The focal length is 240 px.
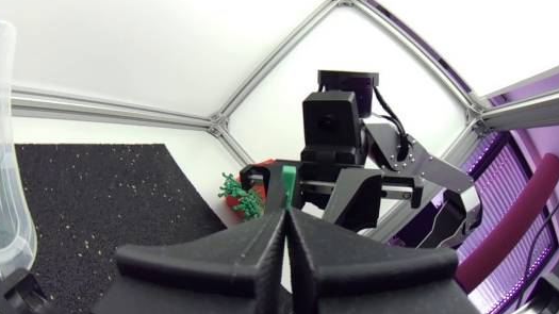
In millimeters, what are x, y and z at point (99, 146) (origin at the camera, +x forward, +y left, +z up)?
(375, 351, 17)

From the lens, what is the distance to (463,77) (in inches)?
24.20

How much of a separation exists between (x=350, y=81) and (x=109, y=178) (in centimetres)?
41.1

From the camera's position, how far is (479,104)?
0.62 m

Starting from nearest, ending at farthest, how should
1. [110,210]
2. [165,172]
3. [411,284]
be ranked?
[411,284]
[110,210]
[165,172]

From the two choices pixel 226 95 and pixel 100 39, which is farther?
pixel 226 95

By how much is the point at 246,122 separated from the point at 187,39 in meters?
0.45

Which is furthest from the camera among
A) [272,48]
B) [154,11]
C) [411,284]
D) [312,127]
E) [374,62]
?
[272,48]

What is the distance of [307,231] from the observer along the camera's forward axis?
6.9 centimetres

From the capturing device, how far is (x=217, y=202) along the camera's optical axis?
1.959 feet

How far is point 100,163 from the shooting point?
35.2cm

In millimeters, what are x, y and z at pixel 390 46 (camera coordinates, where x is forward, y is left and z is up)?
(763, -411, 411)

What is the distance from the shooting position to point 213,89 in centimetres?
79.1

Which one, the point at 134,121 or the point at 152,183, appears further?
the point at 134,121

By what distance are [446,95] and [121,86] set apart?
1.03m

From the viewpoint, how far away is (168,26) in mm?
446

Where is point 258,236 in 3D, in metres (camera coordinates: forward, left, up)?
(0.065, 0.006, -0.022)

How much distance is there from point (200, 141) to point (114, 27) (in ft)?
1.64

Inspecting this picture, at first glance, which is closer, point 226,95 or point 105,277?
point 105,277

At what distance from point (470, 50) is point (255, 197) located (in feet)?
2.54

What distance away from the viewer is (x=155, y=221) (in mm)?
375

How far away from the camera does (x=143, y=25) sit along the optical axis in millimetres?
390

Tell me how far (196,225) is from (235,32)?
53.3 cm
